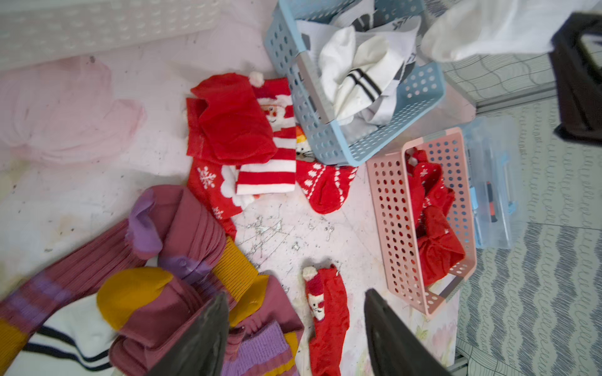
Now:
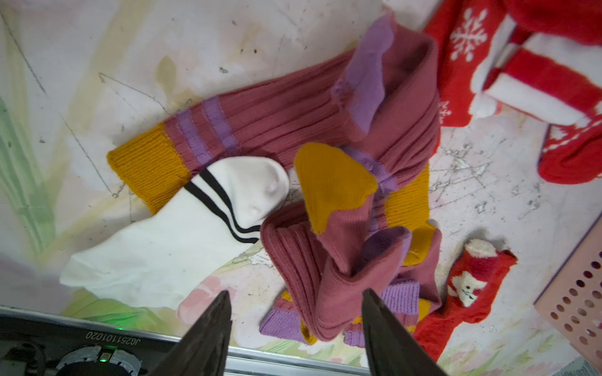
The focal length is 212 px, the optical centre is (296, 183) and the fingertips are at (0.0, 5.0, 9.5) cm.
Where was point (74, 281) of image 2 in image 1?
out of view
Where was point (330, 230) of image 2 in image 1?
[133, 323]
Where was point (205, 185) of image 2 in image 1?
[43, 338]
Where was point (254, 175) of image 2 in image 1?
[88, 310]
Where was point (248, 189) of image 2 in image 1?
[86, 323]
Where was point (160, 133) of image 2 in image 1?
out of view
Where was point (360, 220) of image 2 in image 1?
[171, 304]
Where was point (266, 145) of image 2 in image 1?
[98, 283]
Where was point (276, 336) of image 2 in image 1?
out of view
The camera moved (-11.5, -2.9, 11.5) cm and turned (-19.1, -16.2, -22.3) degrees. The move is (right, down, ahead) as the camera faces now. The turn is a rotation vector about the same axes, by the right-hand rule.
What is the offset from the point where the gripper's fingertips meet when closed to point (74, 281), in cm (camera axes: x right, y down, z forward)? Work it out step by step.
Match in image 1: out of view, so can't triangulate
Depth by eye ≈ 15.4 cm
Right of the camera ≈ -16.2 cm
Down from the camera ≈ 6.8 cm
Offset = (right, down, depth) - fingertips = (-16.2, 6.8, 15.4) - (0.0, 5.0, 9.5) = (-16.2, 1.8, 5.9) cm
If I closed now, would that point be between the fingertips? no
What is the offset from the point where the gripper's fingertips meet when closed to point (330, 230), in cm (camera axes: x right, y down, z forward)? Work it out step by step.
Match in image 1: (133, 323)
Lens distortion: small
Corrected for the turn = (133, 323) rotated by (19.1, 16.2, 22.3) degrees = (204, 183)
Disparity in x = 204 - 330 = -126 px
Pixels from centre = 204 - 296 = -92 px
Depth = (focal length * move right - pixels from centre * move ahead) / disparity = (212 * (-11.5) - (-92) * 11.5) / (-126) = (-2438 - (-1058)) / (-126) = -1380 / (-126) = 11.0 cm
Right of the camera = (x - centre x) * depth / focal length = (330 - 296) * 11.0 / 212 = 1.8 cm
Down from the camera = (y - centre y) * depth / focal length = (230 - 183) * 11.0 / 212 = 2.4 cm
Offset = (right, down, depth) - fingertips = (1.8, 2.4, 11.0) - (0.0, 5.0, 9.5) = (1.8, -2.6, 1.5) cm
If I closed now, would that point be between the fingertips? no
